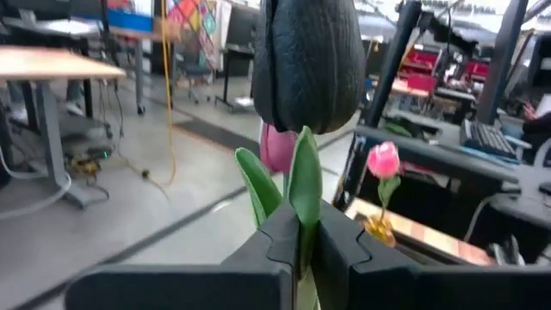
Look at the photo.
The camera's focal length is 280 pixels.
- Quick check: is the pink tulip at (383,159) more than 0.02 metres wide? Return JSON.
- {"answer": true}
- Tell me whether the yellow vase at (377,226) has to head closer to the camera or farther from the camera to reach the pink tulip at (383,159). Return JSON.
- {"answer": "closer"}
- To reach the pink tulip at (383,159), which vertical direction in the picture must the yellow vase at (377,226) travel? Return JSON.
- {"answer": "up"}
